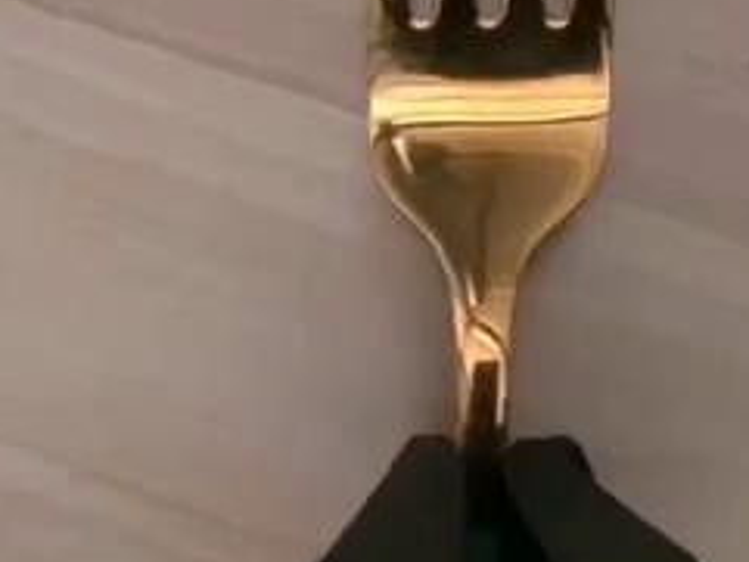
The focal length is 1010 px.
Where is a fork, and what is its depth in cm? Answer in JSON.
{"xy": [492, 88], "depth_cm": 10.3}
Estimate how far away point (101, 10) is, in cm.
10.8
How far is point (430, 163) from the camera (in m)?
0.103
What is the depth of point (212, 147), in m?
0.107
